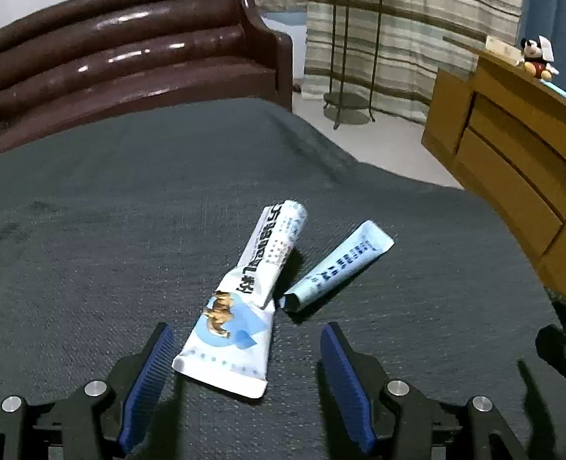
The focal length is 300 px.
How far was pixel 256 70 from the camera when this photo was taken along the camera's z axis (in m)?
1.444

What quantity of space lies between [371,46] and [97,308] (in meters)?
1.963

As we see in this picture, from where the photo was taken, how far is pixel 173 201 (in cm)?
21.0

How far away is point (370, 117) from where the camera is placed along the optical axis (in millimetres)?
1786

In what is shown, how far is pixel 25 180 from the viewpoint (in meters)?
0.256

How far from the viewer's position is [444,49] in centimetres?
139.7

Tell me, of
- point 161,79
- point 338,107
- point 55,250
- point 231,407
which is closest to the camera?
point 231,407

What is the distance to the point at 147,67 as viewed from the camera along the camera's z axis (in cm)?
147.6

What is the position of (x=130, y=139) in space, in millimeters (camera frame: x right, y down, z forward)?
(-178, -113, 319)

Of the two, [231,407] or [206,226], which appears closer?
[231,407]

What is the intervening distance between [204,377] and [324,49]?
2.108 metres

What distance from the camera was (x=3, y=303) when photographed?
13.2 cm

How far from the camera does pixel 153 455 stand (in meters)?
0.091

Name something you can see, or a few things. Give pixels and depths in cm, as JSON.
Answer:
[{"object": "pale blue sachet", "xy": [339, 266], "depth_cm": 15.7}, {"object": "tabletop", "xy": [51, 242], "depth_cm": 17.4}, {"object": "brown sofa", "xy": [130, 68], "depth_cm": 142.8}, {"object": "white sachet", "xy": [242, 310], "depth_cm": 13.3}]

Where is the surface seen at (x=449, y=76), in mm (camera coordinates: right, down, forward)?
(833, -761, 1196)

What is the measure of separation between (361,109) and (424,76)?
50.4cm

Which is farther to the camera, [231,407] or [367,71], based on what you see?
[367,71]

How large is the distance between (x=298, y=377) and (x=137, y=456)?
8.1cm
